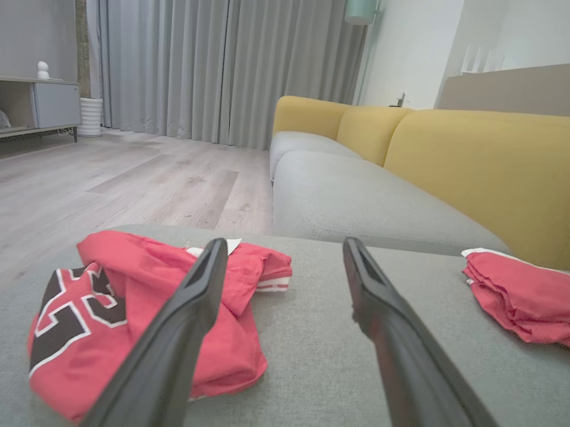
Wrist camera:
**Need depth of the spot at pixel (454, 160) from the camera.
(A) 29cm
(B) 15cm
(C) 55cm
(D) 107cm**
D

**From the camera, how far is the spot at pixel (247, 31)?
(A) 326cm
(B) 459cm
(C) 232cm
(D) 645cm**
A

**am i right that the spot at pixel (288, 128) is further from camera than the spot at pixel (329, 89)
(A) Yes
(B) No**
B

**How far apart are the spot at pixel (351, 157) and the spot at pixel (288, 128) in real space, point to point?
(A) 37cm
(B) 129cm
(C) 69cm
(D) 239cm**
B

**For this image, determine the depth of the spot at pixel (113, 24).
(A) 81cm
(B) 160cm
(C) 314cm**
C

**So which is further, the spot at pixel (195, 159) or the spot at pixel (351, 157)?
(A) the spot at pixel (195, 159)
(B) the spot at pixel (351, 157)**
A

